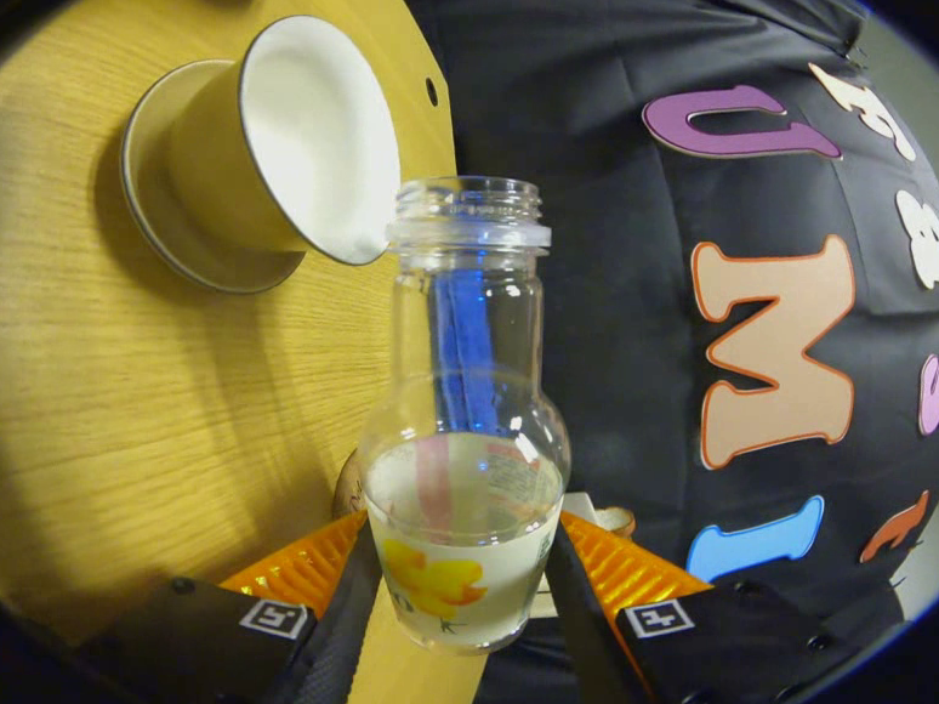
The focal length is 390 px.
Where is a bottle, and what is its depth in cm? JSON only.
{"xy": [465, 442], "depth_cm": 9.1}
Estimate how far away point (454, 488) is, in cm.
9.0
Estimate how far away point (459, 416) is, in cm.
9.2
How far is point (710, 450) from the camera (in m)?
0.505
